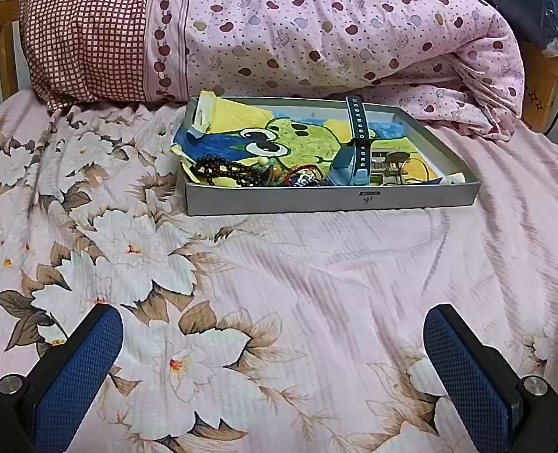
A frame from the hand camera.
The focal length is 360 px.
[INFO] depth reading for pixel x=428, y=136: 498 mm.
[INFO] camera depth of pixel x=318, y=321: 247 mm.
[INFO] camera depth of pixel x=153, y=16: 446 mm.
[INFO] which nearer pixel x=46, y=17 or pixel x=21, y=170: Pixel x=21, y=170.
[INFO] which nearer pixel x=339, y=432 or pixel x=47, y=36: Pixel x=339, y=432.
